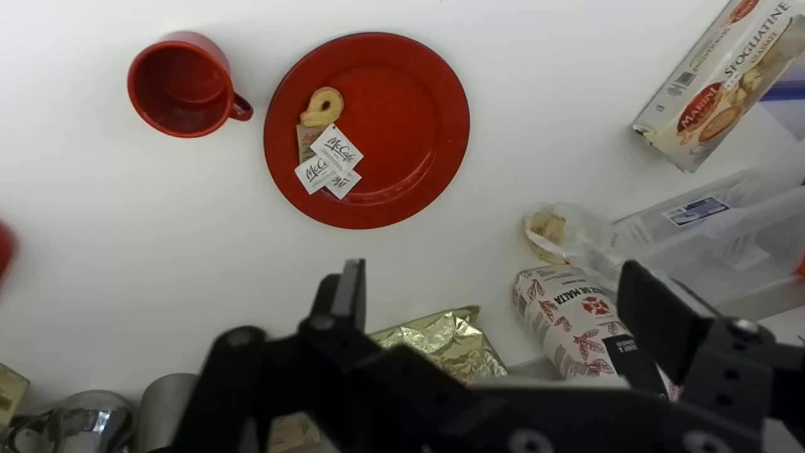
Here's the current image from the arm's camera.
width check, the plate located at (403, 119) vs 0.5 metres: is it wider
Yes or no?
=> no
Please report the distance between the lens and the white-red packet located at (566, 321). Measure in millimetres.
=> 638 millimetres
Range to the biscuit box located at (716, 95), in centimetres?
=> 55.9 centimetres
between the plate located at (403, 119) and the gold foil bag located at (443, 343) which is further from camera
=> the gold foil bag
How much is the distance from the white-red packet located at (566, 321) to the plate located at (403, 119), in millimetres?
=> 352 millimetres
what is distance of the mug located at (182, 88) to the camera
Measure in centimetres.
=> 48.3 centimetres
